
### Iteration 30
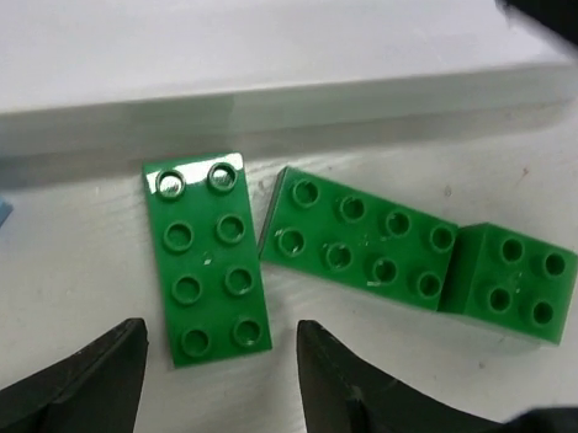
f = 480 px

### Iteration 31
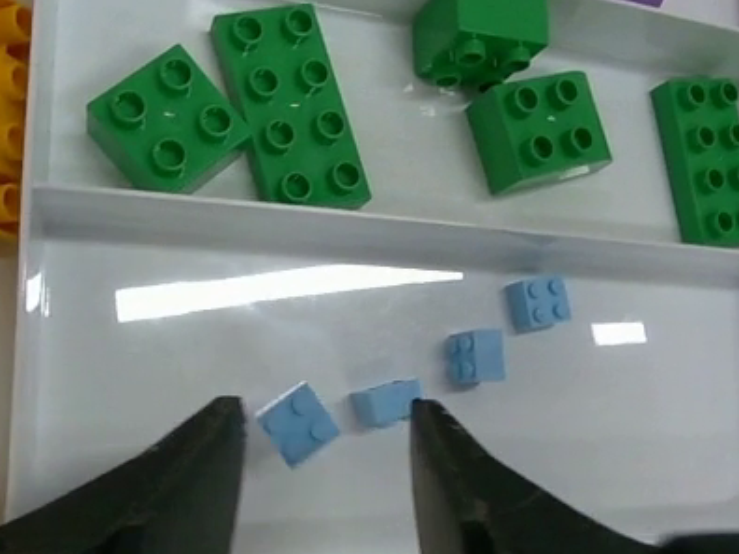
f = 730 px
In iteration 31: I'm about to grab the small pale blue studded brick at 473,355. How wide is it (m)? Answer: My estimate is 0.02 m.
